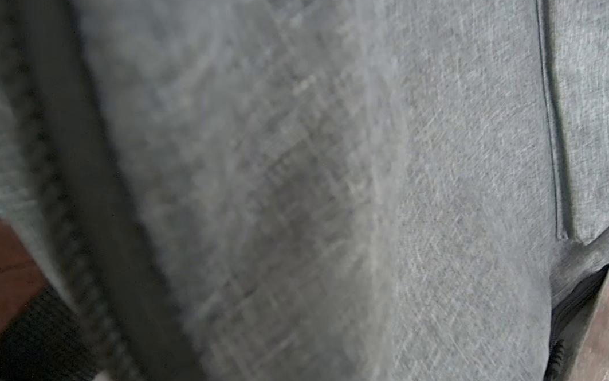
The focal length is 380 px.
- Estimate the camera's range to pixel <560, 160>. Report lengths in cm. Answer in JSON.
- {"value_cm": 18.4}
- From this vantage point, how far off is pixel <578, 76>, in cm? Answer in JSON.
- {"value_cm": 17.6}
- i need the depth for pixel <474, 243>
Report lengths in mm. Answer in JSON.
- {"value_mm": 135}
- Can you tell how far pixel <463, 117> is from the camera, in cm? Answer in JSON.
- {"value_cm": 13.0}
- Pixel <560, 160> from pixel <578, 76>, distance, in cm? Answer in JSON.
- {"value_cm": 3.7}
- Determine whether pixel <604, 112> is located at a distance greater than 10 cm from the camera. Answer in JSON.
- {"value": true}
